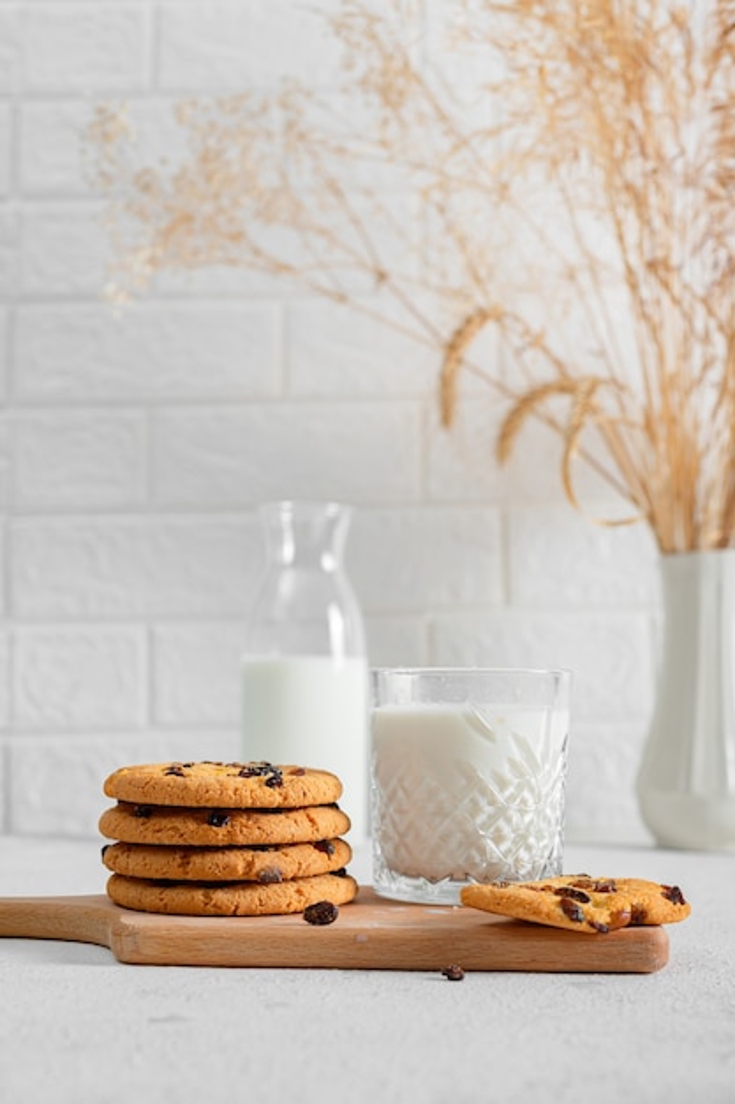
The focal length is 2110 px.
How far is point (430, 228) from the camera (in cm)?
123.1
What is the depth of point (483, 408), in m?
1.228
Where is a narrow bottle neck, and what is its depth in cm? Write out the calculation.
Position in the image: (305, 535)
Edges: (263, 528), (344, 540)
Size in the image = √((344 − 263)² + (540 − 528)²) = 82 px
Physical size ≈ 4.3 cm
Distance = focal length × physical size / size in the image = 2110 × 4.3 / 82 = 110.6 cm
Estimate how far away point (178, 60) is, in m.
1.262
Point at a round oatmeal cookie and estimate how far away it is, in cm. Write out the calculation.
Position in the image: (230, 895)
Edges: (110, 896), (356, 893)
Size in the image = √((356 − 110)² + (896 − 893)²) = 246 px
Physical size ≈ 8.4 cm
Distance = focal length × physical size / size in the image = 2110 × 8.4 / 246 = 72.0 cm
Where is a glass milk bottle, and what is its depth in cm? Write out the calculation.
Position in the image: (309, 655)
Edges: (295, 503), (355, 842)
Size in the image = √((355 − 295)² + (842 − 503)²) = 344 px
Physical size ≈ 17.7 cm
Distance = focal length × physical size / size in the image = 2110 × 17.7 / 344 = 108.6 cm
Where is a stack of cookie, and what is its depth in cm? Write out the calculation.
Position in the image: (226, 838)
Edges: (103, 835), (348, 843)
Size in the image = √((348 − 103)² + (843 − 835)²) = 245 px
Physical size ≈ 8.4 cm
Distance = focal length × physical size / size in the image = 2110 × 8.4 / 245 = 72.3 cm
